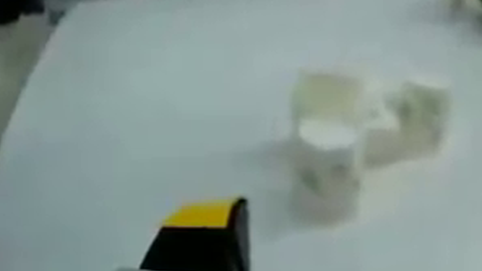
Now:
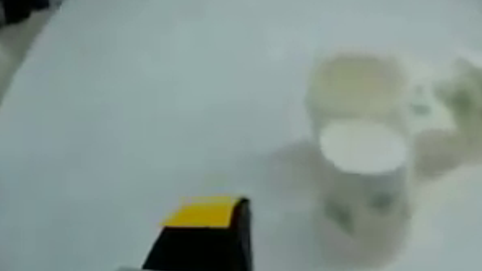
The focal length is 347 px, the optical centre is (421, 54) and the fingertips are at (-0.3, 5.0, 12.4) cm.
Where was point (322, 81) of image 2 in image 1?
[304, 87]
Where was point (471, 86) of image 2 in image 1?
[412, 98]
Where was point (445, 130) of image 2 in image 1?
[389, 130]
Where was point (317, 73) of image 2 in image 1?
[300, 82]
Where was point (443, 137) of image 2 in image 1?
[387, 135]
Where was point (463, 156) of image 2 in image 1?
[405, 152]
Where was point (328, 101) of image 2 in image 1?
[310, 102]
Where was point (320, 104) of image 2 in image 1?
[303, 104]
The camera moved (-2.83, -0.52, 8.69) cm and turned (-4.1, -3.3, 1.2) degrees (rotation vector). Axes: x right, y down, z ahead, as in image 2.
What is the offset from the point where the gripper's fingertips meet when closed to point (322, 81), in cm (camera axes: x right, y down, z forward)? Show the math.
Match in image 1: (304, 87)
Lens distortion: too large to triangulate
Depth by eye ≈ 24.8 cm
Right of the camera ≈ -7.3 cm
Down from the camera ≈ 2.1 cm
Offset = (right, down, depth) − fingertips = (-7.3, 2.1, 24.8) − (-0.3, 5.0, 12.4) = (-7.0, -2.9, 12.4) cm
Would the fingertips close on that exact spot? no
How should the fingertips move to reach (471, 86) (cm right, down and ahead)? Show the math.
Match in image 1: (412, 98)
Lens distortion: small
Without the rotation = (412, 98) rotated by (4.1, 3.3, -1.2) degrees = (433, 73)
Disparity in x = 433 − 471 = -38 px
Pixels from centre = 433 − 421 = 12 px
Depth = (focal length × move right − pixels from centre × move ahead) ÷ disparity = (347 × (-2.83) − 12 × 8.69) ÷ (-38) = (-982.01 − 104.28) ÷ (-38) = -1086.29 ÷ (-38) = 28.6 cm
Right of the camera = (x − centre x) × depth ÷ focal length = (471 − 421) × 28.6 ÷ 347 = 4.1 cm
Down from the camera = (y − centre y) × depth ÷ focal length = (86 − 54) × 28.6 ÷ 347 = 2.6 cm
Offset = (right, down, depth) − fingertips = (4.1, 2.6, 28.6) − (-0.3, 5.0, 12.4) = (4.4, -2.4, 16.2) cm
Would the fingertips close on that exact spot? no
